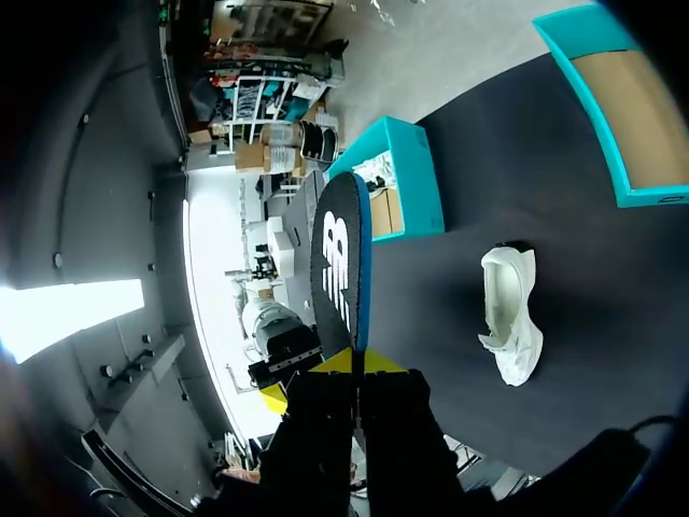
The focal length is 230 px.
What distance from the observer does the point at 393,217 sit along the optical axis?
0.702 m

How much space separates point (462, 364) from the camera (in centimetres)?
51.9

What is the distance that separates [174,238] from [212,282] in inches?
49.64

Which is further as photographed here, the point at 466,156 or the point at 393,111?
the point at 393,111

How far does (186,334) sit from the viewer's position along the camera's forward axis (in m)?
3.543

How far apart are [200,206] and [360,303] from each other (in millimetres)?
5009

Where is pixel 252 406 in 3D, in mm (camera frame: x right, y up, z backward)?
(-2491, -3285, -4077)

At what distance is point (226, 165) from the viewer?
12.658 ft

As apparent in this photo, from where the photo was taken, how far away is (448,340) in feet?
1.844

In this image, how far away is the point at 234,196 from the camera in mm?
4003

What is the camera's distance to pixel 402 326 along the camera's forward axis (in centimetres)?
74.4

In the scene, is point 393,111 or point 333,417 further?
point 393,111

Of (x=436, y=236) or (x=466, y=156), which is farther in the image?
(x=436, y=236)

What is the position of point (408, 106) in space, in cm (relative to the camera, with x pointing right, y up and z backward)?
(39.9, 129.9, -148.5)

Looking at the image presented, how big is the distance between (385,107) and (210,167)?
13.037 ft

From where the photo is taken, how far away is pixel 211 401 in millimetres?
3647

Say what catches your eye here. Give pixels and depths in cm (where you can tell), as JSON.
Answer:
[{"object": "insole", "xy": [339, 260]}, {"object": "shoe", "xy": [511, 312], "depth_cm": 33.6}]

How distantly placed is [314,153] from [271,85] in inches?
81.85
